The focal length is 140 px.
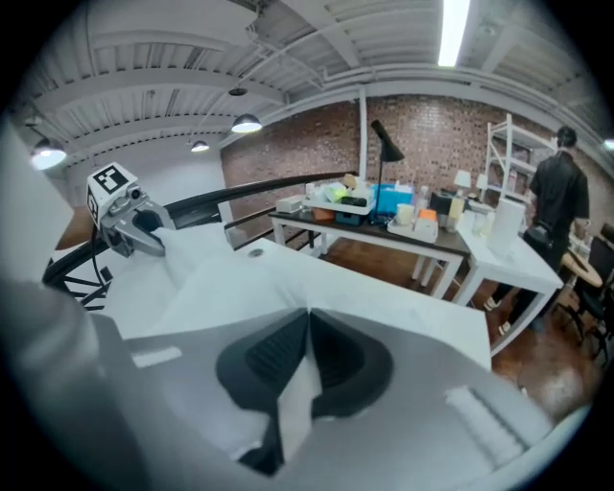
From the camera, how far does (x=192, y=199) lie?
63.9cm

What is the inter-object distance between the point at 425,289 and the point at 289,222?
143.5 cm

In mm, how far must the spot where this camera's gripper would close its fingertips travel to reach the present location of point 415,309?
306

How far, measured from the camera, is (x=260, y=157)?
12.643ft

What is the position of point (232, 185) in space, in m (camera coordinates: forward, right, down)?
(5.283, -3.102, -2.178)

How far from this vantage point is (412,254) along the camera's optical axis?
166.2 centimetres

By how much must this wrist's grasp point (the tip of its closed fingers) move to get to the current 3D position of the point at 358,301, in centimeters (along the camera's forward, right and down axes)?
(19.6, 11.9, 8.9)

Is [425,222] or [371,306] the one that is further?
[425,222]

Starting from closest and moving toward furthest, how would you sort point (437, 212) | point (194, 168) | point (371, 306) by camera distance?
point (371, 306) → point (437, 212) → point (194, 168)

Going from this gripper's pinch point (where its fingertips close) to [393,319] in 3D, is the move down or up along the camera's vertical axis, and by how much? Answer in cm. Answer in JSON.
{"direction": "down", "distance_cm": 11.3}

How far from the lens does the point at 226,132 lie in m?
4.464

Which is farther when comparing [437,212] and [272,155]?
[272,155]

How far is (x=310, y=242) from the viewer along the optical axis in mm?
1782

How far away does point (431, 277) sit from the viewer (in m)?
1.270

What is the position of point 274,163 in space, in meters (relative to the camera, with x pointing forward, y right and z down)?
(3.646, -0.933, -2.076)

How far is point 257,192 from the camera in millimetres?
998

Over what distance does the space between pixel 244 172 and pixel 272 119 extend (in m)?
2.149

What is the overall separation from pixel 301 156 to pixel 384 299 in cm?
351.1

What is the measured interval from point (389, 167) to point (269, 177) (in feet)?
10.412

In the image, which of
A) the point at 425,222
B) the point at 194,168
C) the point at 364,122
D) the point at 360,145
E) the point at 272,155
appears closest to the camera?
the point at 425,222

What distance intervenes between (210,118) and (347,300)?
517.9cm

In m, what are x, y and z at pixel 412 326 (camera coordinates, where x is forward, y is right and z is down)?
(0.226, 0.207, 0.176)

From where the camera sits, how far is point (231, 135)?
158.15 inches

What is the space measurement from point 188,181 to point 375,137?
235.85 inches

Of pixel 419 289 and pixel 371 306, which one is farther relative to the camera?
pixel 419 289

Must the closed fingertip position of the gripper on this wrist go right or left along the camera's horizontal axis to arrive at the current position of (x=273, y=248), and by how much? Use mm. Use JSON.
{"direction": "left", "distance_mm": 128}

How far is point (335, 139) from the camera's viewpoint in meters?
2.527
